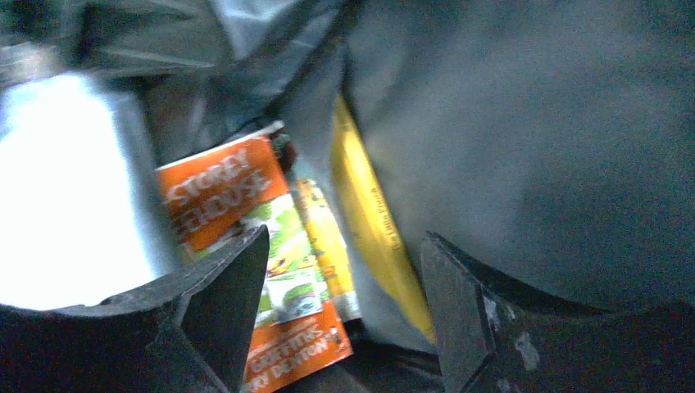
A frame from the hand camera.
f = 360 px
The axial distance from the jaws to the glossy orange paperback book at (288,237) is 0.080 m.
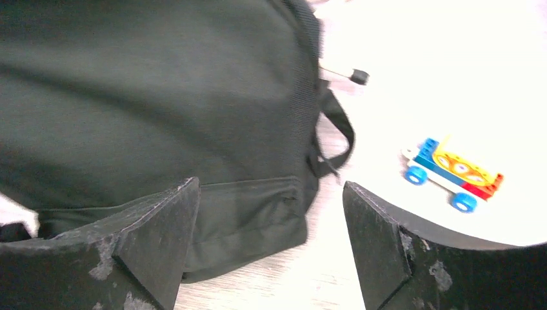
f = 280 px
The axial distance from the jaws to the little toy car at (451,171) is 0.116 m.
